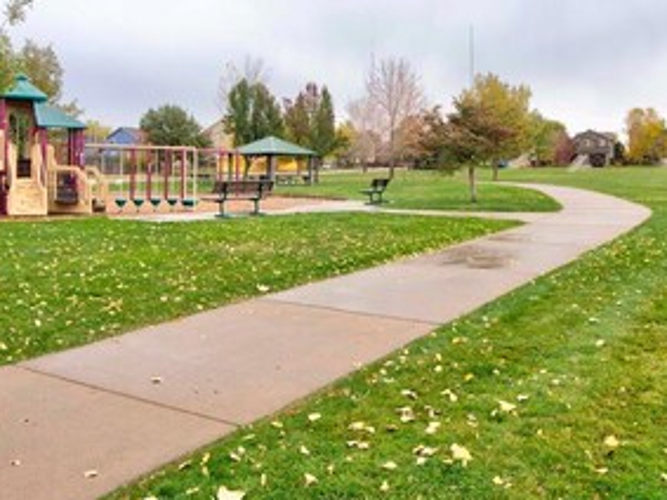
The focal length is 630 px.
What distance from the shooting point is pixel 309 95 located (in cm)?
6266

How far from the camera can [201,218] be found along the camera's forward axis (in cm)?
1721

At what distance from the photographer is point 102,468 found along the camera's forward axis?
3.72 metres

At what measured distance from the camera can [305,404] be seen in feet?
14.9

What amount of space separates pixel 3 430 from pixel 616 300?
612cm

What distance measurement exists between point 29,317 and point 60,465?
3.44 m

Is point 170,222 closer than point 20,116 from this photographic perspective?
Yes

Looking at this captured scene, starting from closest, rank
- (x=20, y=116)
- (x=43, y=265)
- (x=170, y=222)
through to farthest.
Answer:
(x=43, y=265) → (x=170, y=222) → (x=20, y=116)

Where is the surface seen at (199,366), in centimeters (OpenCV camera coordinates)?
(-106, 91, 533)

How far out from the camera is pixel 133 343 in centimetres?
599

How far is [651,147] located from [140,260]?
3073 inches

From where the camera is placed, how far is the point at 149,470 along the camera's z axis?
12.1 feet

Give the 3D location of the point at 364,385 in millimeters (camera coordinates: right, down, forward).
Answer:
(251, 991, 4829)

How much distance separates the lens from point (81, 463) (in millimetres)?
3778

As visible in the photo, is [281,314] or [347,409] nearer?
[347,409]

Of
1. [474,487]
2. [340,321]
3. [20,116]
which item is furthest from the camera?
[20,116]

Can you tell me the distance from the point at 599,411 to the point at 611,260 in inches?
247

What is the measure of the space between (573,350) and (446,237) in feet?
24.5

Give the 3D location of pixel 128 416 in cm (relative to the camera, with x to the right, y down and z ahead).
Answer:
(-132, 106, 440)

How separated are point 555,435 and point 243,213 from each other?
15.4m

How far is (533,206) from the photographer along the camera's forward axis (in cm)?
1978

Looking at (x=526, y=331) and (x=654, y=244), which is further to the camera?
(x=654, y=244)

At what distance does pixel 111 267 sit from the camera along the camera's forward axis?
9462 mm
